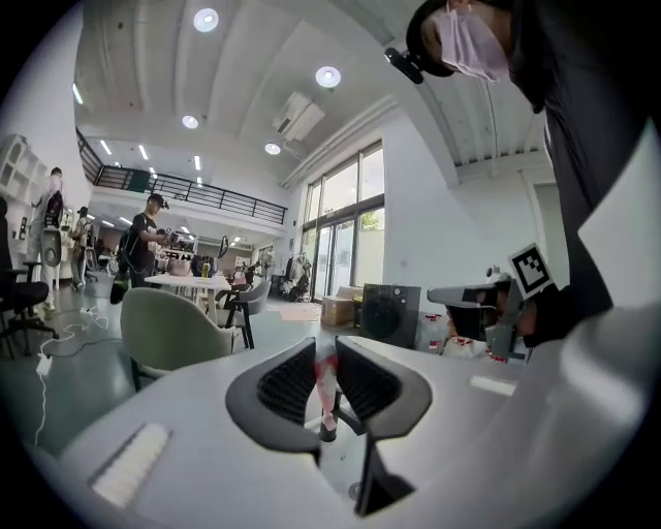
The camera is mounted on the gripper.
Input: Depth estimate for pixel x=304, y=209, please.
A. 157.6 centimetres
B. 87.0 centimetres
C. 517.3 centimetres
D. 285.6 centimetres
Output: C.
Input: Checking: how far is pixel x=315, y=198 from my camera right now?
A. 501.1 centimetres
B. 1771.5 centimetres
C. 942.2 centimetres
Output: A.
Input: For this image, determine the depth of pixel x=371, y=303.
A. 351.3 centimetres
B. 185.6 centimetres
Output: B.
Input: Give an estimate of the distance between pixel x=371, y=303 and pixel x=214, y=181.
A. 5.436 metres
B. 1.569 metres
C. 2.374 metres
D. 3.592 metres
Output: A.
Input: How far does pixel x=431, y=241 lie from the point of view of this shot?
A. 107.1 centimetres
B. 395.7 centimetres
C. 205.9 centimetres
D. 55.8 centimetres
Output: C.
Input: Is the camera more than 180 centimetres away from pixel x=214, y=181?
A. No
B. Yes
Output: B.
